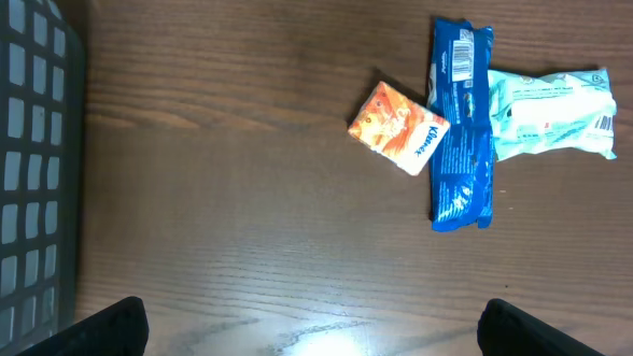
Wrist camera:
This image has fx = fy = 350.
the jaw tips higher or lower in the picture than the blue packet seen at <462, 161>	lower
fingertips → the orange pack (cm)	23
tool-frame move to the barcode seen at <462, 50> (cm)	right by 13, up by 5, forward by 25
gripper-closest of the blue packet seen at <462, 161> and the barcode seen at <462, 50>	blue packet
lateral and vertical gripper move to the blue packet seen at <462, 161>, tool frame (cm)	right by 13, down by 3
